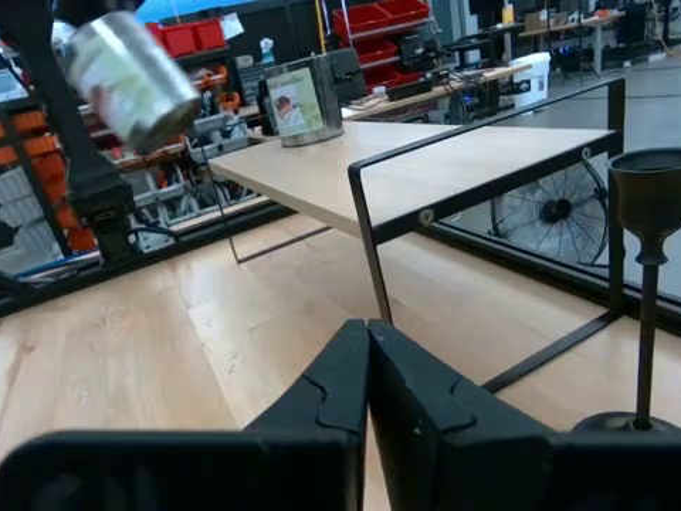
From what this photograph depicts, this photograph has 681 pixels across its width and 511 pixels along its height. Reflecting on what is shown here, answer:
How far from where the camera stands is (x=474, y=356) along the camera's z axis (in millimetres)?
362

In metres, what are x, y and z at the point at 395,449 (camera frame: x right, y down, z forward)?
(0.009, 0.033, 0.078)

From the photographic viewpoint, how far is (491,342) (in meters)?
0.38

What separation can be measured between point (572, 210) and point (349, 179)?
193.8cm

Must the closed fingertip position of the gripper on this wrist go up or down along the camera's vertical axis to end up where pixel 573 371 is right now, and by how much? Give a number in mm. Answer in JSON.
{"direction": "down", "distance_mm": 63}

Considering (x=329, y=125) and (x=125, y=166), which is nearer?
(x=329, y=125)

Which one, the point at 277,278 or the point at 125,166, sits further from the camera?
the point at 125,166

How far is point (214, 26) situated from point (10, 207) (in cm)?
157.2

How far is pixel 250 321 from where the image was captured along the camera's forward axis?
0.48 meters

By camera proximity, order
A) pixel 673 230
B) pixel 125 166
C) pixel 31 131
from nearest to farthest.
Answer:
pixel 673 230 → pixel 125 166 → pixel 31 131

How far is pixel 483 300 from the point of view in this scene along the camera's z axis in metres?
0.43

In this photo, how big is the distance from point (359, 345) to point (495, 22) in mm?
6144

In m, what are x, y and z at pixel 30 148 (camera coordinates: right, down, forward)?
(-1.717, -0.593, 2.429)

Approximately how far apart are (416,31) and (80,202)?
5.33 meters

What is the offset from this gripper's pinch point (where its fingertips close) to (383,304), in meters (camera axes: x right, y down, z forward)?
(0.019, 0.009, 0.154)

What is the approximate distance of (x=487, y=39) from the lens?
5.01 m

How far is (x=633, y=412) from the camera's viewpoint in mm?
282

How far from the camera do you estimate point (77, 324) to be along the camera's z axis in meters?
0.56

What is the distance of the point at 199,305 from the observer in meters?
0.54

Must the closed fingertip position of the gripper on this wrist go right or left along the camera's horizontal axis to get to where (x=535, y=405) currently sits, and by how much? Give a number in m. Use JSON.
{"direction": "right", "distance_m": 0.123}

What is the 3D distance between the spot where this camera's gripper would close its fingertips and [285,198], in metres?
0.26

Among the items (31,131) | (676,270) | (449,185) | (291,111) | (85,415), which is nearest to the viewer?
(449,185)

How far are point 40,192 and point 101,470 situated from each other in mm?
3015

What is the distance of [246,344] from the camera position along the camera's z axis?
44.4cm

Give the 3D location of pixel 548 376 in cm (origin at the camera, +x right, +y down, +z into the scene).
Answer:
(14.7, 8.6, 32.8)

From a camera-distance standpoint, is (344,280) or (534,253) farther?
(344,280)
